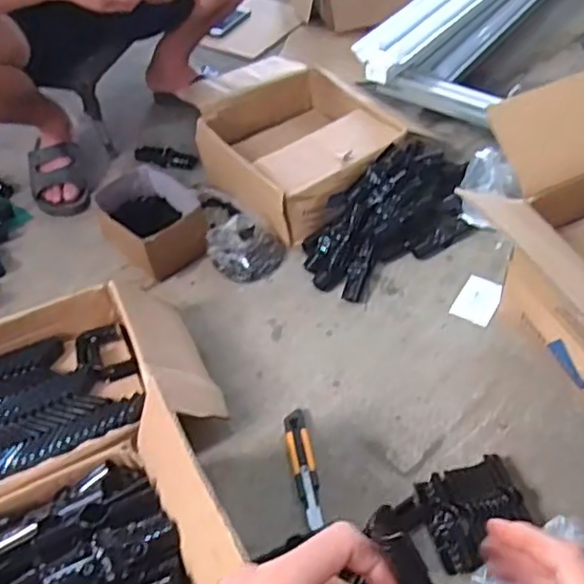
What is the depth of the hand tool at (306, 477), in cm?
91.9
